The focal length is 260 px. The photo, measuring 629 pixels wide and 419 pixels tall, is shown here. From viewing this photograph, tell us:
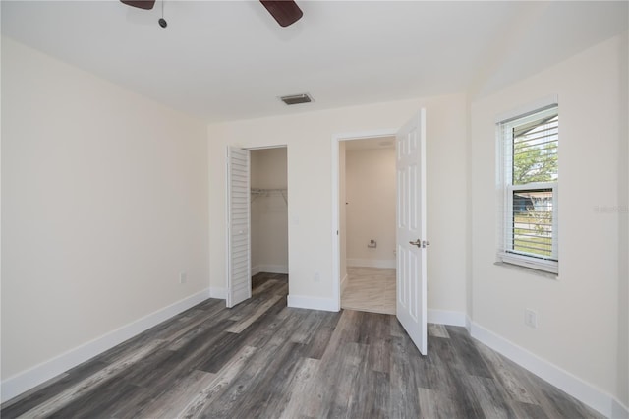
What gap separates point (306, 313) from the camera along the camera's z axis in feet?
10.1

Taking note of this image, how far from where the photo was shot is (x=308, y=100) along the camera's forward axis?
2.81m

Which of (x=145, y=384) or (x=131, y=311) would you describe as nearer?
(x=145, y=384)

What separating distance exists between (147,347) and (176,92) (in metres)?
2.48

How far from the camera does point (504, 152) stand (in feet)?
7.40

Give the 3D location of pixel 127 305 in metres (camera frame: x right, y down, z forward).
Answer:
(-1.85, 0.95, 2.52)

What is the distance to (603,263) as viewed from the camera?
1569 millimetres

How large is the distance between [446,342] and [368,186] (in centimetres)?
340

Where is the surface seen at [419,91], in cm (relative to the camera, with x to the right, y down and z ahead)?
(107, -121, 262)

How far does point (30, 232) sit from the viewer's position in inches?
72.8

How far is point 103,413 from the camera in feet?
5.26

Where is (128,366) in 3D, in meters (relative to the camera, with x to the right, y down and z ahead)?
(-1.51, 1.27, 2.07)

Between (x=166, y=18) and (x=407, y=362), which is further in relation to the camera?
(x=407, y=362)

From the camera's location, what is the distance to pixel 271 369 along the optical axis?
6.61ft

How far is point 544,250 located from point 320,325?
210cm

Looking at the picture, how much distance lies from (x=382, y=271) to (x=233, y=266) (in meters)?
2.91

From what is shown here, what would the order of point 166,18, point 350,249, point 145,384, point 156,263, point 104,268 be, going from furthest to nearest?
point 350,249
point 156,263
point 104,268
point 145,384
point 166,18

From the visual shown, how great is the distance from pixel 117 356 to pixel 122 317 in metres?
0.38

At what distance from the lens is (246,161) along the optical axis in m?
3.56

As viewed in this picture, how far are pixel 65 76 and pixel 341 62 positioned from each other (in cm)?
222

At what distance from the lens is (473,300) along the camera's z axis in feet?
8.23

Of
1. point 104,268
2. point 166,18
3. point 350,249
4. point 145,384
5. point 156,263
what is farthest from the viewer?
point 350,249

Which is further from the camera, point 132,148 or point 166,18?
point 132,148
